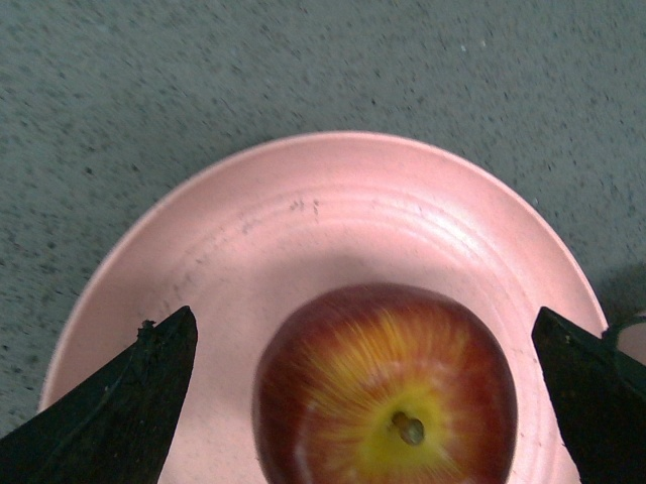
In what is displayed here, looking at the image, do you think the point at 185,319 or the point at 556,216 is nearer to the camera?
the point at 185,319

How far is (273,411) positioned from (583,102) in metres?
0.25

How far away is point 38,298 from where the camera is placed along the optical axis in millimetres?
150

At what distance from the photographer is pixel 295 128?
7.33 inches

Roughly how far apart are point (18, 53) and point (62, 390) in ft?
0.46

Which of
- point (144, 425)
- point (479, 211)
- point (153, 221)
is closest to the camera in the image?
point (144, 425)

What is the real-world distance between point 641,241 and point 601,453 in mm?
196

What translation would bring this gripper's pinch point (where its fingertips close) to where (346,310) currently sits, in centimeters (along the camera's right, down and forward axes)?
(-0.4, -0.2, 0.7)

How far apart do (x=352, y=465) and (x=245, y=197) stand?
3.95 inches

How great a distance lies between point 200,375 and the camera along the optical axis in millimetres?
152

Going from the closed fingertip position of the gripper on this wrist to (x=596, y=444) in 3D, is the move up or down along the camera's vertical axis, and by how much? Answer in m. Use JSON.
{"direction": "down", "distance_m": 0.021}

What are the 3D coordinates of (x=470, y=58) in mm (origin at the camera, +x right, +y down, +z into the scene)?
(82, -104, 220)

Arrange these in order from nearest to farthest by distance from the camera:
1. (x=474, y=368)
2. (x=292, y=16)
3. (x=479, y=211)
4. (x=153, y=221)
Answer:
(x=474, y=368)
(x=153, y=221)
(x=479, y=211)
(x=292, y=16)

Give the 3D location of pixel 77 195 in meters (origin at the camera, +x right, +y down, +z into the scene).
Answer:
(-0.098, -0.021, 0.160)

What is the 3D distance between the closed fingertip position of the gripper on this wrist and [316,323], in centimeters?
1.4

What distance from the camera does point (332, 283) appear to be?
171mm

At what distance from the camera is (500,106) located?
21.8 centimetres

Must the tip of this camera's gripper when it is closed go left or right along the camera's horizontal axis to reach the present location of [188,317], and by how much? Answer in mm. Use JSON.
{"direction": "left", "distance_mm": 42}

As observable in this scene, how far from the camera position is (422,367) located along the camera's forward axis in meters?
0.10

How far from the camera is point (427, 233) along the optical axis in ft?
0.60

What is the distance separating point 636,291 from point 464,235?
0.12 m

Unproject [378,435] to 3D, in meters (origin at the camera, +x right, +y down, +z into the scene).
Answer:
(0.013, 0.044, 0.094)

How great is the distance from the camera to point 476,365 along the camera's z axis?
0.10 metres

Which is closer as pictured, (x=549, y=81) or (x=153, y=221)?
(x=153, y=221)

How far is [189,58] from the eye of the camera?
18.2 cm

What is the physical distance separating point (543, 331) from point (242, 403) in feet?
0.36

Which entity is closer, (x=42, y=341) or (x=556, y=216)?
(x=42, y=341)
